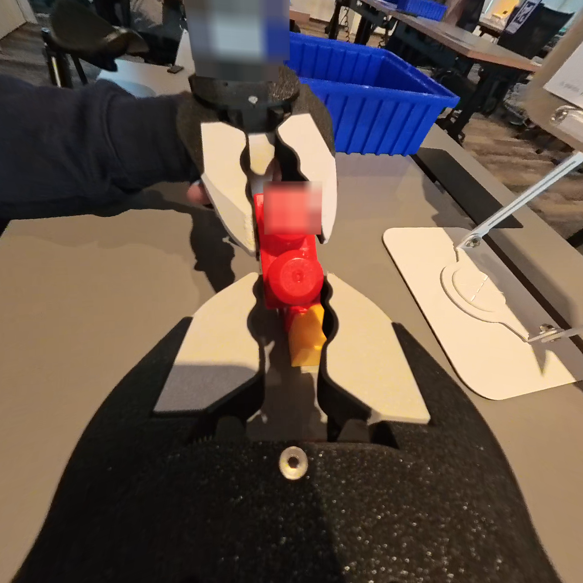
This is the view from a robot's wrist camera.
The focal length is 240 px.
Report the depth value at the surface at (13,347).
18.1 cm.
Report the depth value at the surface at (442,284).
29.0 cm.
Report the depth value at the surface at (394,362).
7.8 cm.
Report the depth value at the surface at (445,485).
4.8 cm.
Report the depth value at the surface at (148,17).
136.3 cm.
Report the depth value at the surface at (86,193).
24.5 cm.
